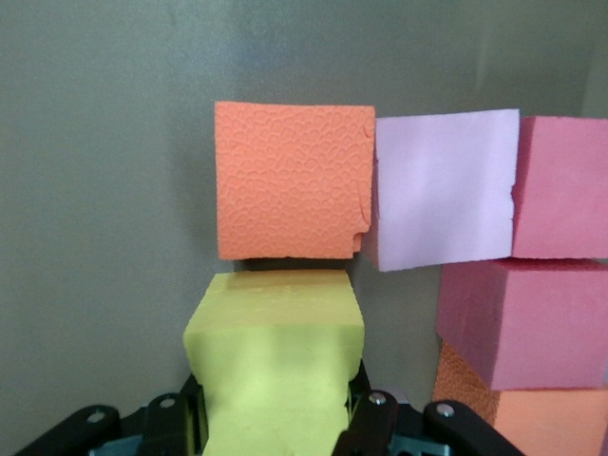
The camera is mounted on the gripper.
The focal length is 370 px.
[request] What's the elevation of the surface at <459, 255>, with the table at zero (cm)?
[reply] 6.7
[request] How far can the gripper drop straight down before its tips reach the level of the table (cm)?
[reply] 5.4
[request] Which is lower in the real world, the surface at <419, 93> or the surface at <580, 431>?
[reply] surface at <419, 93>
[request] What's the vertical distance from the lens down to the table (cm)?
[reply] 20.1
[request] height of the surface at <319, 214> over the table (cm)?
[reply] 6.3
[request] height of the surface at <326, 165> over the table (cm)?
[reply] 6.3
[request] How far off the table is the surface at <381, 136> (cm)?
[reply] 6.4
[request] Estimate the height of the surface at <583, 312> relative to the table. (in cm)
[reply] 6.5
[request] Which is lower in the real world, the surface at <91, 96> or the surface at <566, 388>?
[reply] surface at <91, 96>
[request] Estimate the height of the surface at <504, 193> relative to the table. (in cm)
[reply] 6.6
